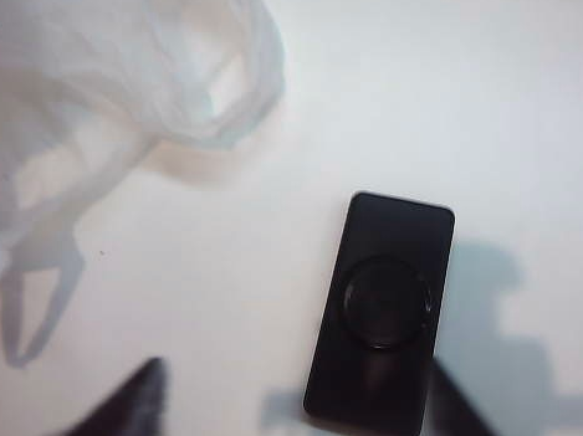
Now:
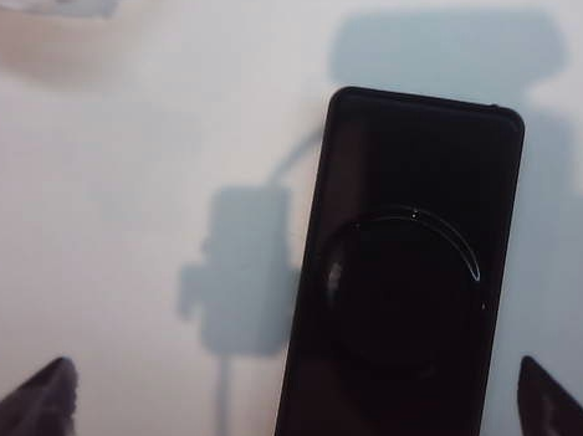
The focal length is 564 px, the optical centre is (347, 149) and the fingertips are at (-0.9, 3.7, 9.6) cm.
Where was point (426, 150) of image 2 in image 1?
[402, 225]
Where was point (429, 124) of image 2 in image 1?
[404, 212]
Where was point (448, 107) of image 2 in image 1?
[414, 204]
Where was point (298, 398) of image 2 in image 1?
[324, 361]
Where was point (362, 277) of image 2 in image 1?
[364, 292]
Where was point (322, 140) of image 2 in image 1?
[346, 218]
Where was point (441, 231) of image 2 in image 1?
[410, 270]
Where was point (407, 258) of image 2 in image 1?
[389, 282]
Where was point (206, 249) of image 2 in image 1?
[277, 286]
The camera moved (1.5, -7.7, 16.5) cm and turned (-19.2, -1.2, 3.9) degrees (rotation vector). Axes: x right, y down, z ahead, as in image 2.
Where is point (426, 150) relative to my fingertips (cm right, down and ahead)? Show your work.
Match in image 1: (402, 225)
Lens distortion: small
With the camera's turn undone = (402, 225) rotated by (19.2, 1.2, -3.9) degrees = (413, 30)
Parallax in y = 30 - 150 = -120 px
Pixels from centre = 30 - 149 = -119 px
Depth = (focal length × move down - pixels from centre × move ahead) / parallax = (564 × (-7.7) - (-119) × 16.5) / (-120) = (-4342.8 - (-1963.5)) / (-120) = -2379.3 / (-120) = 19.8 cm
Right of the camera = (x - centre x) × depth / focal length = (426 - 347) × 19.8 / 564 = 2.8 cm
Down from the camera = (y - centre y) × depth / focal length = (150 - 149) × 19.8 / 564 = 0.0 cm
Offset = (right, down, depth) - fingertips = (2.8, 0.0, 19.8) - (-0.9, 3.7, 9.6) = (3.7, -3.7, 10.2) cm
Between the fingers? no
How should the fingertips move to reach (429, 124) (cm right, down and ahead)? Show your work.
Match in image 1: (404, 212)
Lens distortion: small
With the camera's turn undone = (404, 212) rotated by (19.2, 1.2, -3.9) degrees = (415, 16)
Parallax in y = 16 - 124 = -108 px
Pixels from centre = 16 - 149 = -133 px
Depth = (focal length × move down - pixels from centre × move ahead) / parallax = (564 × (-7.7) - (-133) × 16.5) / (-108) = (-4342.8 - (-2194.5)) / (-108) = -2148.3 / (-108) = 19.9 cm
Right of the camera = (x - centre x) × depth / focal length = (429 - 347) × 19.9 / 564 = 2.9 cm
Down from the camera = (y - centre y) × depth / focal length = (124 - 149) × 19.9 / 564 = -0.9 cm
Offset = (right, down, depth) - fingertips = (2.9, -0.9, 19.9) - (-0.9, 3.7, 9.6) = (3.8, -4.6, 10.3) cm
Between the fingers? no
